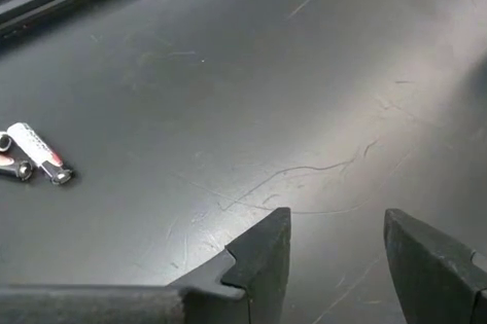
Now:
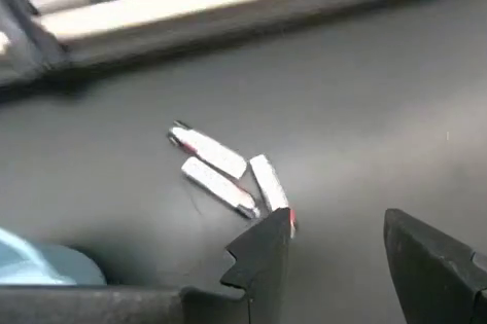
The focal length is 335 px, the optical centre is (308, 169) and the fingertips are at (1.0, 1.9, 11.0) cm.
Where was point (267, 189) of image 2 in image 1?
[27, 149]
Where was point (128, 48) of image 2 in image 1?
out of view
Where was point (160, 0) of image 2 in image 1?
out of view
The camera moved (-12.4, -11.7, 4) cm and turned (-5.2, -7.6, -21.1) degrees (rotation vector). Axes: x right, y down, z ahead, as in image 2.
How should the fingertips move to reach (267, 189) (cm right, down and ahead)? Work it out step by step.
Same point in image 1: (27, 149)
Lens distortion: small
Corrected for the turn = (27, 149) rotated by (5.2, 7.6, 21.1) degrees = (118, 36)
Disparity in y = 36 - 189 = -153 px
Pixels from centre = 36 - 169 = -133 px
Depth = (focal length * move down - pixels from centre * move ahead) / disparity = (335 * (-11.7) - (-133) * 4) / (-153) = (-3919.5 - (-532)) / (-153) = -3387.5 / (-153) = 22.1 cm
Right of the camera = (x - centre x) * depth / focal length = (267 - 308) * 22.1 / 335 = -2.7 cm
Down from the camera = (y - centre y) * depth / focal length = (189 - 169) * 22.1 / 335 = 1.3 cm
Offset = (right, down, depth) - fingertips = (-2.7, 1.3, 22.1) - (1.0, 1.9, 11.0) = (-3.7, -0.6, 11.1) cm
Between the fingers? no
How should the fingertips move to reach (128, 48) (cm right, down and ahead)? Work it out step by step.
Same point in image 1: out of view, so can't triangulate
Depth by eye ≈ 21.9 cm
Right of the camera ≈ -11.9 cm
Down from the camera ≈ -8.0 cm
Offset = (right, down, depth) - fingertips = (-11.9, -8.0, 21.9) - (1.0, 1.9, 11.0) = (-12.9, -9.9, 10.9) cm
Between the fingers? no
